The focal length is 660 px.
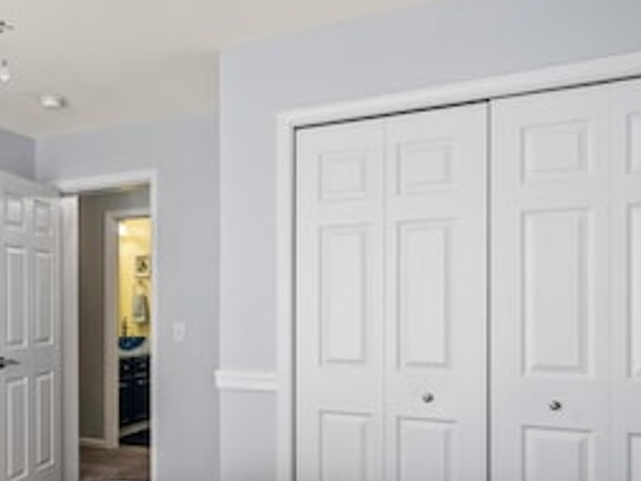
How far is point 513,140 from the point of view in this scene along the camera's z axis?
2.83 meters

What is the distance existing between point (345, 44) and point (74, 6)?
1163 millimetres

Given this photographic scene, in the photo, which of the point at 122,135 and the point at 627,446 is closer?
the point at 627,446

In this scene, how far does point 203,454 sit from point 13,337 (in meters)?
1.42

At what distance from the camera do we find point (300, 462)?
294cm

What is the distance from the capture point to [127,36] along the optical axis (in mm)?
2926

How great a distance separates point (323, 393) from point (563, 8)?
1746 mm

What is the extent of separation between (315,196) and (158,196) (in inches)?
61.4

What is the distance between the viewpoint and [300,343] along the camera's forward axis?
300cm

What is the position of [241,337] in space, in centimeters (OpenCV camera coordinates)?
(-39, 46, 307)

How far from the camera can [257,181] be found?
122 inches

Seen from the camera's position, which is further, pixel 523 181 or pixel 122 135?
pixel 122 135

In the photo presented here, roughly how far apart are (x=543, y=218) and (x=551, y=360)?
0.53m

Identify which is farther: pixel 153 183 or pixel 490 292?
pixel 153 183

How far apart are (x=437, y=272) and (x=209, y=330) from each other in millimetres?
1762

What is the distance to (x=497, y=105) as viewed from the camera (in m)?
2.87

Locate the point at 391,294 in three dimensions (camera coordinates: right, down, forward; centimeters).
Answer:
(26, 24, 291)

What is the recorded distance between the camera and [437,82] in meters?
2.92

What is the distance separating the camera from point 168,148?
166 inches

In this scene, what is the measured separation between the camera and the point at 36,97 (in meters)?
3.62

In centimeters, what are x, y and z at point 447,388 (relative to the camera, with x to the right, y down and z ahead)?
(48, 61, 281)
